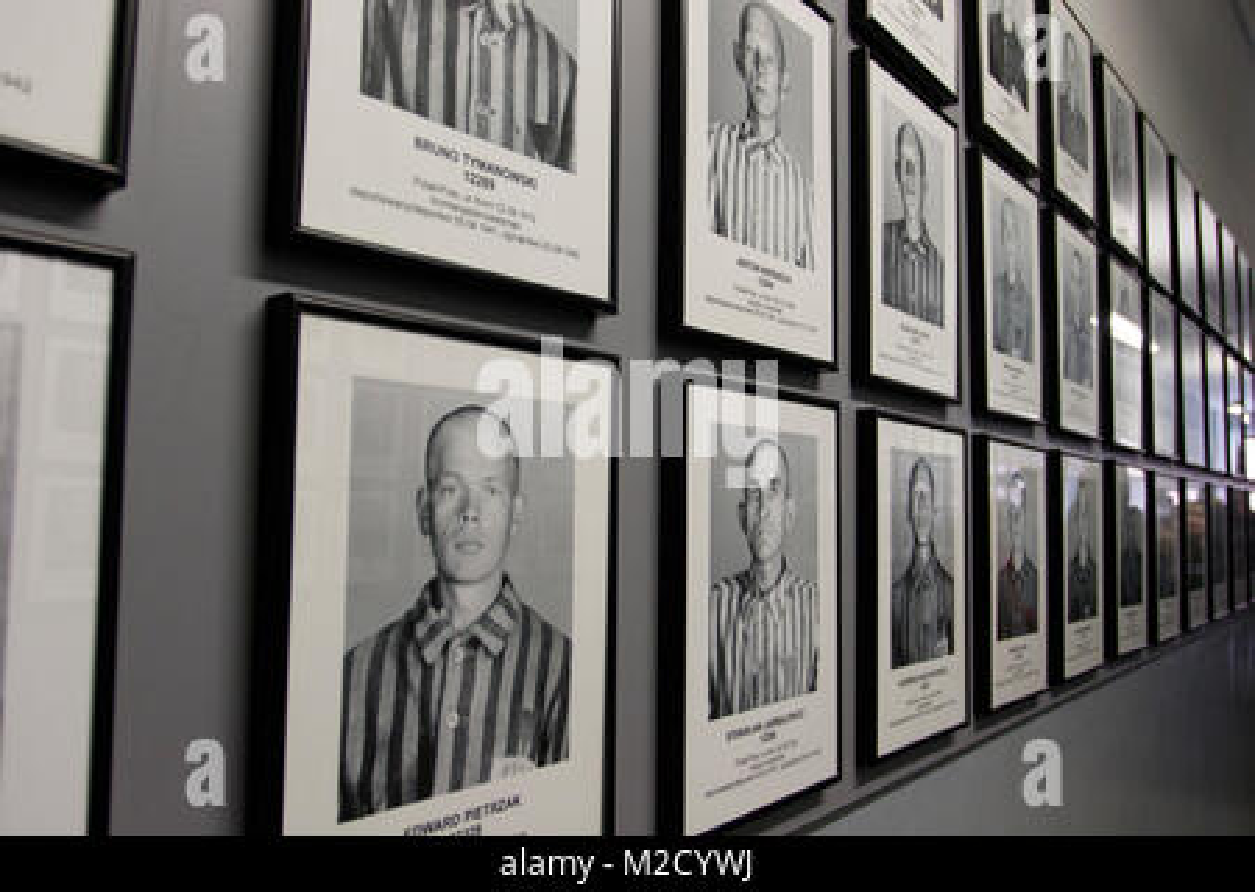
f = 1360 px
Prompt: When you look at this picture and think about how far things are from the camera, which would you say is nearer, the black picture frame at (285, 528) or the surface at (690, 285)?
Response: The black picture frame at (285, 528).

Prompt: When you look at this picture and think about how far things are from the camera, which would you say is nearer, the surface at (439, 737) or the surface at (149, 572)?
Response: The surface at (149, 572).

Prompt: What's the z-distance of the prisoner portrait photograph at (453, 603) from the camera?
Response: 100cm.

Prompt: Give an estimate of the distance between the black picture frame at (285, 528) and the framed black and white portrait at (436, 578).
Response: 14cm.

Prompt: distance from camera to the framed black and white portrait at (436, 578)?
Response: 99cm.

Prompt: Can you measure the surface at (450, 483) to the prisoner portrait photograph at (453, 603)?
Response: 9cm.

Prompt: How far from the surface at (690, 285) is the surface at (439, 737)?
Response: 48cm.

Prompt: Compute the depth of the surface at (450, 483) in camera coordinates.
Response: 101cm.

